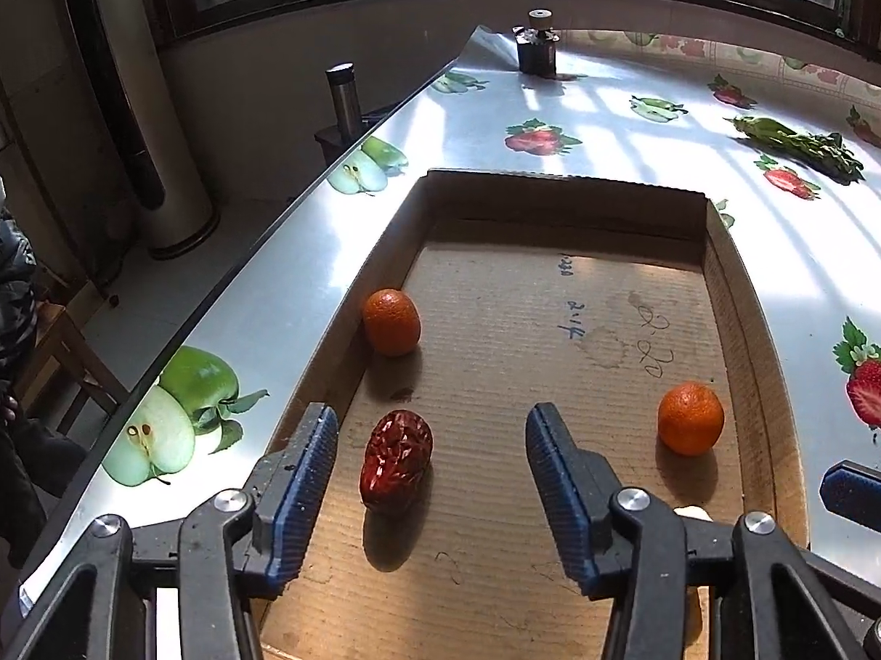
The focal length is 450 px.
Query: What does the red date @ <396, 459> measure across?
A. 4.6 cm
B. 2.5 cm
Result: B. 2.5 cm
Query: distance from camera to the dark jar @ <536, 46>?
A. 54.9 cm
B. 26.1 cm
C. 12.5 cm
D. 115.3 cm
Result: A. 54.9 cm
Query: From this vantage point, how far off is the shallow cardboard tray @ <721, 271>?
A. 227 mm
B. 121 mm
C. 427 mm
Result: A. 227 mm
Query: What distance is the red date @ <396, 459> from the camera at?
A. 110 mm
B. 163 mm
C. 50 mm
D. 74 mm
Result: B. 163 mm
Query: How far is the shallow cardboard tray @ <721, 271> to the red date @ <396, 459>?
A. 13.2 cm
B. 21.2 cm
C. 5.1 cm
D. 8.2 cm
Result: B. 21.2 cm
